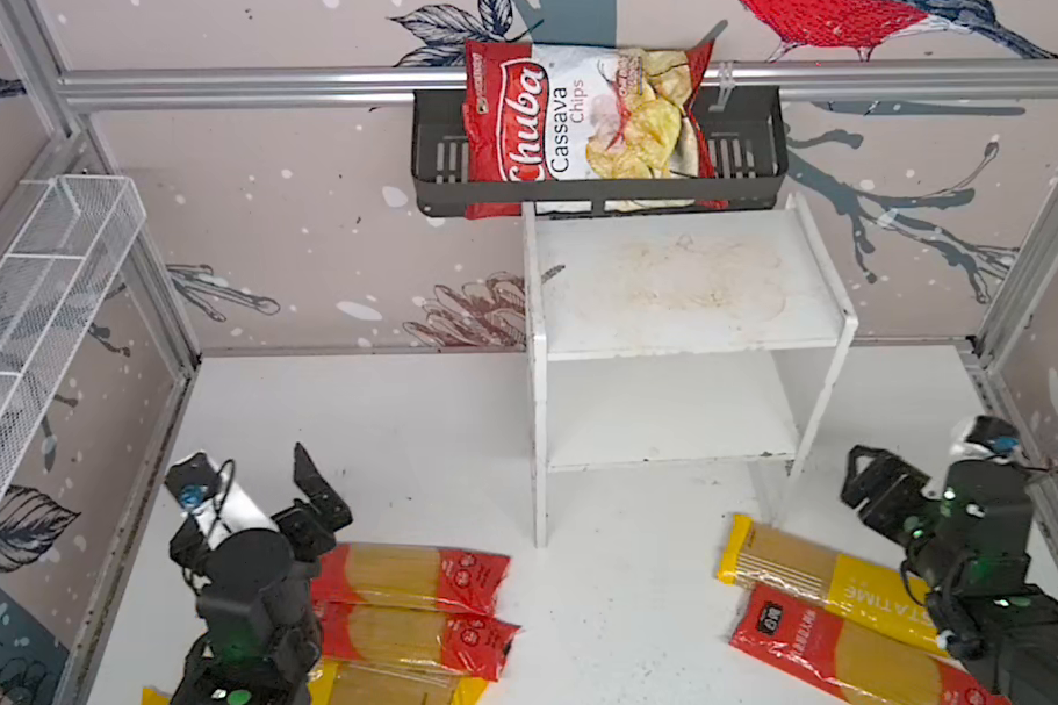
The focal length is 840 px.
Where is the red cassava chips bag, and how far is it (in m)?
(533, 110), 0.881 m
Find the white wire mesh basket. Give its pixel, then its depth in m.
(11, 340), 0.817 m
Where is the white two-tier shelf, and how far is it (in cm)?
(706, 342), 78.2 cm
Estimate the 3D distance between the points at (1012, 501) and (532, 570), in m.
0.531
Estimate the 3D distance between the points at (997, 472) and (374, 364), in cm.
86.0
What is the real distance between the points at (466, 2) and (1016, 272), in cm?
82.9
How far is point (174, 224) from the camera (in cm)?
111.0
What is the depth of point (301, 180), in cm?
107.5
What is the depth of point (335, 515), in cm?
73.3
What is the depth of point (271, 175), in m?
1.065
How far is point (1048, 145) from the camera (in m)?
1.039
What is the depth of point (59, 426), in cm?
98.2
